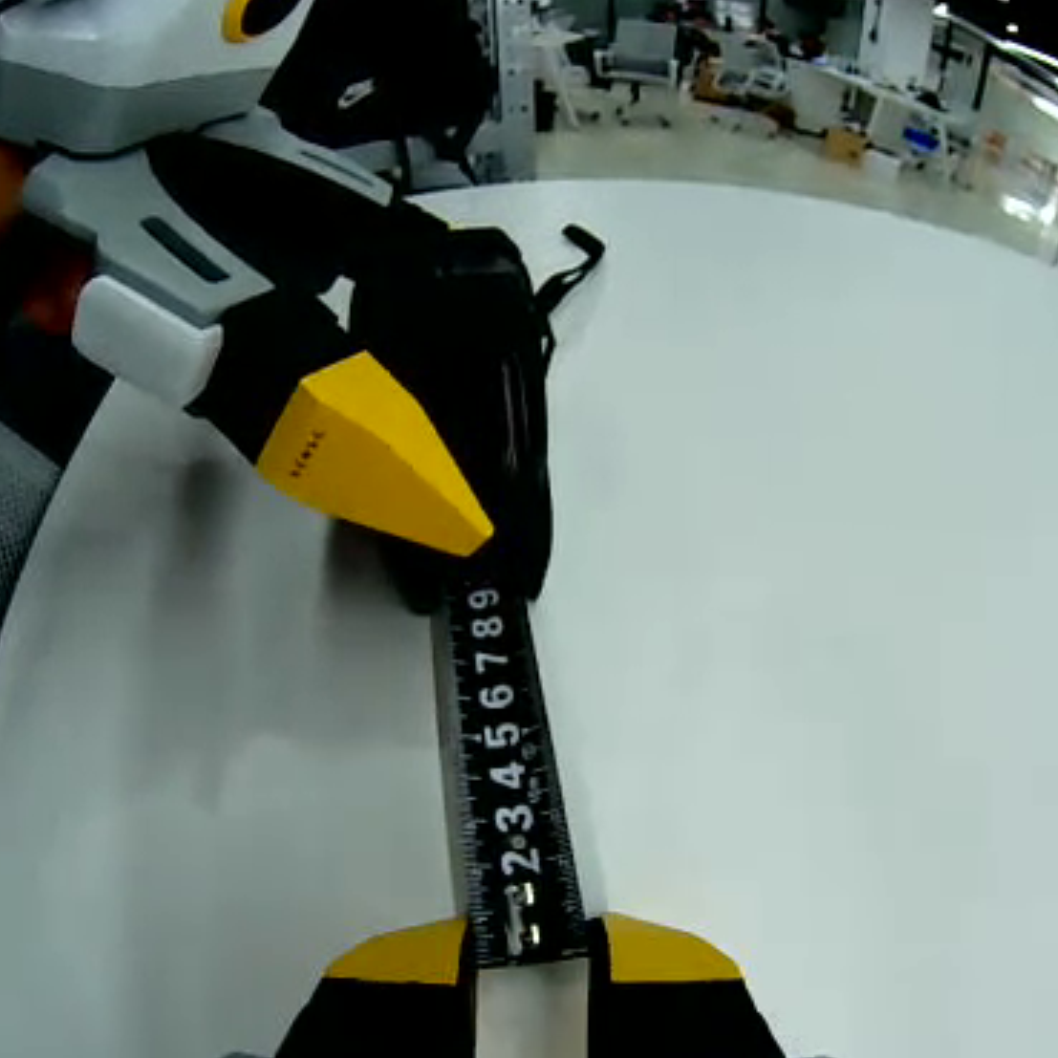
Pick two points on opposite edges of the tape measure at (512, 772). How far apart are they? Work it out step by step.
True size ≈ 2.2 cm
Edges: (449, 784), (553, 765)
Apparent size = √((553 − 449)² + (784 − 765)²) = 106 px
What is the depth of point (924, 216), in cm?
225.2
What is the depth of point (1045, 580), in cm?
16.8
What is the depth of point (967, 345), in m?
0.246
